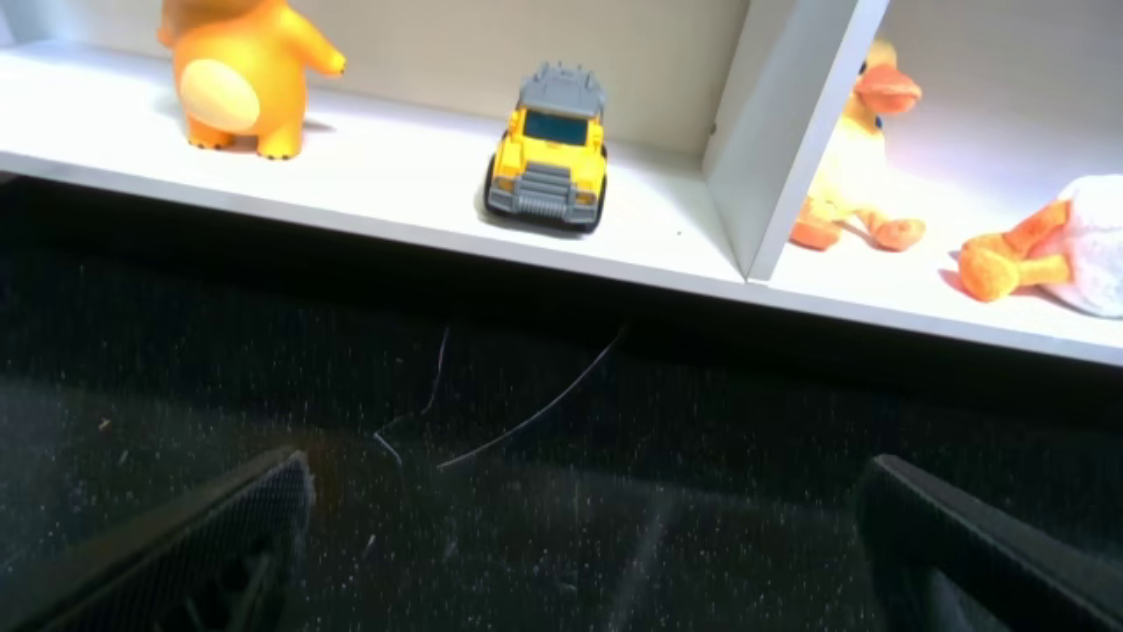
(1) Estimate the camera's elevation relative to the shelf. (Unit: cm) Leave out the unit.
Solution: 15.0
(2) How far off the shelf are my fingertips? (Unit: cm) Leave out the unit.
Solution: 6.4
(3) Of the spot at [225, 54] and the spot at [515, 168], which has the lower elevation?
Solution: spot at [515, 168]
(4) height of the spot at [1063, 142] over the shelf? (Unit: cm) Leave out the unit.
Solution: 6.4
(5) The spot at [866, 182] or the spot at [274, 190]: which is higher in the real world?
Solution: spot at [866, 182]
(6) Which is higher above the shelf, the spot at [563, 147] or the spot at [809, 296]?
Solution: spot at [563, 147]
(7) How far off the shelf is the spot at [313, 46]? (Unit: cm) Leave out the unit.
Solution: 6.2
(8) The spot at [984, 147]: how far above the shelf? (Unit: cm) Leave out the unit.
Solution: 5.4
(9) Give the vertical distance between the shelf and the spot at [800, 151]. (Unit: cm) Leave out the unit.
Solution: 6.7
